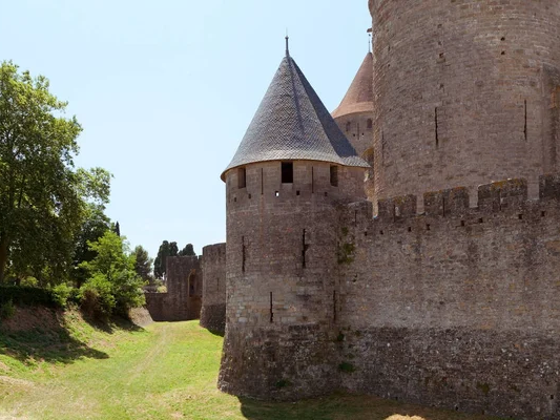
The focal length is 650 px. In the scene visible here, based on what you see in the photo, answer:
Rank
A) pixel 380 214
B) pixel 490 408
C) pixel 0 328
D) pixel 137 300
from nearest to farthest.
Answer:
pixel 490 408
pixel 380 214
pixel 0 328
pixel 137 300

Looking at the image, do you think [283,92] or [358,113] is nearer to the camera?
[283,92]

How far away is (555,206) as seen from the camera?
45.8 ft

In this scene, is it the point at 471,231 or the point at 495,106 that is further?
the point at 495,106

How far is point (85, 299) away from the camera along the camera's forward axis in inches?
1232

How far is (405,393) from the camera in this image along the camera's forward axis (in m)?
16.4

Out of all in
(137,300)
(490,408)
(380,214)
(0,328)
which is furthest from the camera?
(137,300)

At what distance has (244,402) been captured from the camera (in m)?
17.3

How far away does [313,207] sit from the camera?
60.4 feet

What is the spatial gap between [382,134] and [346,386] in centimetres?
787

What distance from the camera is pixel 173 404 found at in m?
17.5

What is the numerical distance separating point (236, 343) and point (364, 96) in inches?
1003

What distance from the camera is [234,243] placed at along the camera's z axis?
19134mm

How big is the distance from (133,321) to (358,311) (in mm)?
21276

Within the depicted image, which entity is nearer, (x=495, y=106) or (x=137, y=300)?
(x=495, y=106)

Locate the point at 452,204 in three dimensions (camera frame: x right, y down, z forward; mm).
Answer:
(4137, -139, 15813)

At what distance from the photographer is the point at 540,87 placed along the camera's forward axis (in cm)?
1851

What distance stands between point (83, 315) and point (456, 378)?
20.4m

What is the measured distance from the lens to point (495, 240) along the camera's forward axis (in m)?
14.9

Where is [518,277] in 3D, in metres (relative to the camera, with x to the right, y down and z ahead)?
(5.25, 1.49, 14.51)

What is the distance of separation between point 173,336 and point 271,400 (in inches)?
647

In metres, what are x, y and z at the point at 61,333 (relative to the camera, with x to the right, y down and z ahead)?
(-8.98, 5.07, 26.73)

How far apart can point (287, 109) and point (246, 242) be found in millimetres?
4154
